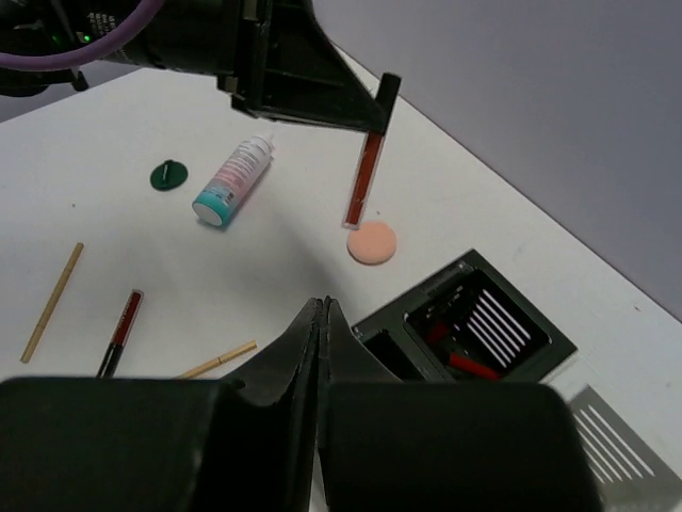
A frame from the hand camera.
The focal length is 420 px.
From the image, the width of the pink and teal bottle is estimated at 0.043 m.
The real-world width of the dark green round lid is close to 0.051 m.
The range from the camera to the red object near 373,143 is 0.274 m.
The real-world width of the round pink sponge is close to 0.057 m.
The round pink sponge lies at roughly 0.496 m from the camera.
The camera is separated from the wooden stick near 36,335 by 0.453 m.
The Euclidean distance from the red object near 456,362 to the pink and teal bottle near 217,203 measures 0.325 m.
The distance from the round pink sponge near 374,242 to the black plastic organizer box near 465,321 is 0.152 m.
